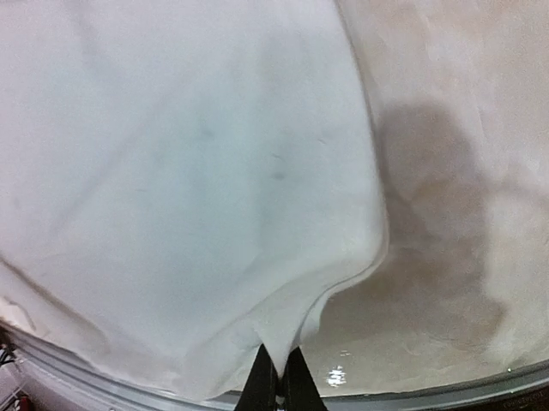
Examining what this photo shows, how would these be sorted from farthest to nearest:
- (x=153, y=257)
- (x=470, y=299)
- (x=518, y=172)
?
(x=153, y=257), (x=470, y=299), (x=518, y=172)

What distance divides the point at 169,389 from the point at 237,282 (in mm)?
144

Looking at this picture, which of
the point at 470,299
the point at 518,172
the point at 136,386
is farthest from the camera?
the point at 136,386

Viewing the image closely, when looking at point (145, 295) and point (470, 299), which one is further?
point (145, 295)

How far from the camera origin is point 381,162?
10.5 centimetres

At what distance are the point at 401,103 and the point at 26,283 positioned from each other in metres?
0.340

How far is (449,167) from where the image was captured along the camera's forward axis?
0.324 feet

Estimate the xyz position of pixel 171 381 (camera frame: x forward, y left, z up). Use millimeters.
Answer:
(189, 82, -138)

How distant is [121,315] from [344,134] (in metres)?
0.183

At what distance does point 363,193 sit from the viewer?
4.32 inches

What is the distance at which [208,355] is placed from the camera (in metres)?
0.163

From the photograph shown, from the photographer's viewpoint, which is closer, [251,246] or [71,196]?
[251,246]

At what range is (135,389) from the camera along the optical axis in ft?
0.698

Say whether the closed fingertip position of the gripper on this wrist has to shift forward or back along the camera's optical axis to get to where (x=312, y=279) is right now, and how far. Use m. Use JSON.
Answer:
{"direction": "forward", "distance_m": 0.033}

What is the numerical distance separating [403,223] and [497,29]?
3.50 inches

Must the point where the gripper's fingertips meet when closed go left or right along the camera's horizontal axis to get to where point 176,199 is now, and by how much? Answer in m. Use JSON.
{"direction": "left", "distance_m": 0.048}

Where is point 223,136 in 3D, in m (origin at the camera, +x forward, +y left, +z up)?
(0.117, 0.022, 0.028)

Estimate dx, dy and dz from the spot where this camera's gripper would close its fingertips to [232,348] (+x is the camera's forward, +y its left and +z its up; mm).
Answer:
(58, 26, -29)

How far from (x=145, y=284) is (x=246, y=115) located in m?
0.115

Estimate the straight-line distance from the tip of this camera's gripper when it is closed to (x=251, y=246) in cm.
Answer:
5.1

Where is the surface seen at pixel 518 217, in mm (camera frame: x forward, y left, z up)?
(96, -104, -5)

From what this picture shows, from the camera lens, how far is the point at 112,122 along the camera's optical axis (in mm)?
128

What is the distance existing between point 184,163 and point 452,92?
11.5 cm

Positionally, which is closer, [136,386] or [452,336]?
[452,336]

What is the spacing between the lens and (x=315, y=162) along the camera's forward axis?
11.1 centimetres

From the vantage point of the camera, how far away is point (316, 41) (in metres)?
0.096

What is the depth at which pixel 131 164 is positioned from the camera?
5.22 inches
